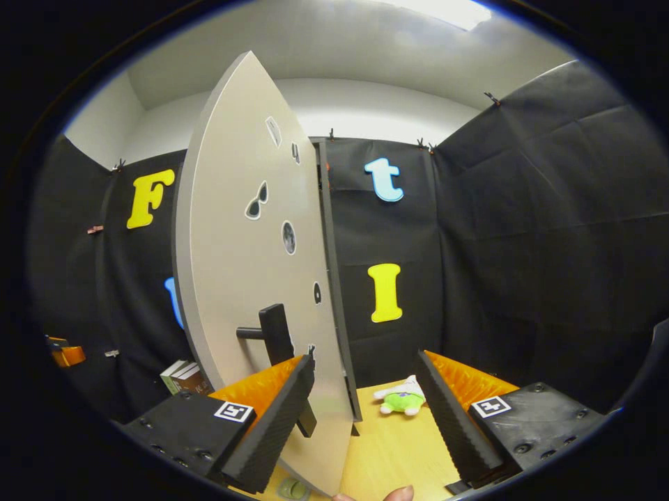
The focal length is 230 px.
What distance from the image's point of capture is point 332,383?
34.0 centimetres

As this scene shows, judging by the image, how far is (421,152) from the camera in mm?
1125

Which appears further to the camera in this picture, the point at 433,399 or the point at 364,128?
the point at 364,128

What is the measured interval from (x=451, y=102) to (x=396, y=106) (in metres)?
0.717

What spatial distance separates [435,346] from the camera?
1028 mm

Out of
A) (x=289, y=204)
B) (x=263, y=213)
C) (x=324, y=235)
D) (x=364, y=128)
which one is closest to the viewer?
(x=263, y=213)

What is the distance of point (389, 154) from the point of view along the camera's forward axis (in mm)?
1079

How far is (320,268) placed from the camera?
1.321ft

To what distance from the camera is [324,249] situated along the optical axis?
450 mm

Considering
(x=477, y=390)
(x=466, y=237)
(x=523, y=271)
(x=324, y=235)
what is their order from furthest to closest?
1. (x=466, y=237)
2. (x=523, y=271)
3. (x=324, y=235)
4. (x=477, y=390)

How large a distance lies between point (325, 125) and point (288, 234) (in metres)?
1.078

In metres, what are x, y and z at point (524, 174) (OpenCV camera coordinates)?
(0.649, -0.313, 0.525)

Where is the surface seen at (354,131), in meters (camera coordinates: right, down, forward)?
(0.093, -0.747, 1.077)

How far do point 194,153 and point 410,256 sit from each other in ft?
3.375

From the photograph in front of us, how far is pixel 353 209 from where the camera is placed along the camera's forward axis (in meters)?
1.000

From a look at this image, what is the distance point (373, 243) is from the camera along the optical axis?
3.296ft

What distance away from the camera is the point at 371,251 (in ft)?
3.281

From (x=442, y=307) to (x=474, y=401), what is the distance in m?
1.138

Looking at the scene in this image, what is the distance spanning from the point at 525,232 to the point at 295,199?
0.757 m

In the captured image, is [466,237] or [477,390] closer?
[477,390]

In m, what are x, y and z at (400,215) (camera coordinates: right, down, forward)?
(0.318, -0.196, 1.045)

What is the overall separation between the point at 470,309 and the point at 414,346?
1.190 ft

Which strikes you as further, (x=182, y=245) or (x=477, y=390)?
(x=182, y=245)
